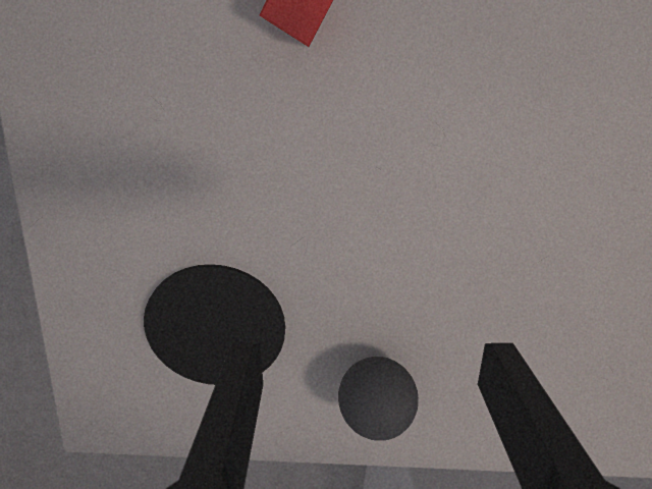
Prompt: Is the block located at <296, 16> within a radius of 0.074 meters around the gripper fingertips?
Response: nope

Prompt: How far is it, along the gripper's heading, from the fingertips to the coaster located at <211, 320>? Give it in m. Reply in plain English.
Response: The fingertips would draw level with the coaster located at <211, 320> after a forward move of 0.159 meters.

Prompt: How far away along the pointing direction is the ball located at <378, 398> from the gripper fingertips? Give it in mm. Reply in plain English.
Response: In the gripper's forward direction, the gap from the tips to the ball located at <378, 398> measures 115 millimeters.

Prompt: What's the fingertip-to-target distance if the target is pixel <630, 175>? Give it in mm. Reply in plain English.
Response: Right now, pixel <630, 175> is 252 millimeters from the gripper tips.

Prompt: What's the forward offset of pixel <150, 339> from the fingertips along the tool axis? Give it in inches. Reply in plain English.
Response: For the fingertips to be even with pixel <150, 339>, the arm must advance 6.2 inches.

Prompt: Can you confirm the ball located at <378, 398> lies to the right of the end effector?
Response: yep

